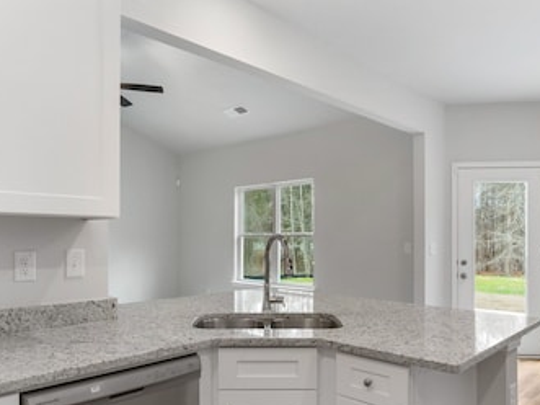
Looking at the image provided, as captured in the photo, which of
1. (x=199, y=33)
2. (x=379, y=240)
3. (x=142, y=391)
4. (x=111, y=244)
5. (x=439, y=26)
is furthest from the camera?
(x=111, y=244)

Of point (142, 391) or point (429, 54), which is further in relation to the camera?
point (429, 54)

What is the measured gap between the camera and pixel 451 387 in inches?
66.7

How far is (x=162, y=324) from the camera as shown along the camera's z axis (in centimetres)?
197

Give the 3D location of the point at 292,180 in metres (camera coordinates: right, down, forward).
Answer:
(0.29, -0.26, 5.84)

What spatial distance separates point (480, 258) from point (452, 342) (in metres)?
3.54

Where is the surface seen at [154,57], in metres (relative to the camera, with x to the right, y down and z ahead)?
(-1.18, -1.46, 4.83)

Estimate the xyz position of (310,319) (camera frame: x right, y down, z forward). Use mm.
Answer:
(200, 573, 2228)

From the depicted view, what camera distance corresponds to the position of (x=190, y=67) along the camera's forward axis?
4.88 meters

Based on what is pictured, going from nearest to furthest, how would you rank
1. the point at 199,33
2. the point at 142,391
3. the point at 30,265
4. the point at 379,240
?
the point at 142,391
the point at 30,265
the point at 199,33
the point at 379,240

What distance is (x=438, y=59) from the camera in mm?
3719

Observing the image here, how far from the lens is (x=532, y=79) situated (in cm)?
413

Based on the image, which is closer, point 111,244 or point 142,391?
point 142,391

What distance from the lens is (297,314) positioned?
222 centimetres

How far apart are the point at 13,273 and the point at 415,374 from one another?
1.56 m

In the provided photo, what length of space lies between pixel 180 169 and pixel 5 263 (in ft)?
18.6

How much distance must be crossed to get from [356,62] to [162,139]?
13.3 feet

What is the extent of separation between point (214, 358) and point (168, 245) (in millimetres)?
5689

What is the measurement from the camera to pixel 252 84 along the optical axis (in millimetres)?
4916

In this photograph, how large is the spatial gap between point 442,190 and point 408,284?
3.47 feet

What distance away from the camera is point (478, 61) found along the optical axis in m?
3.74

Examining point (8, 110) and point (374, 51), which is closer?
point (8, 110)

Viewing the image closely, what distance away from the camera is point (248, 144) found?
639 cm
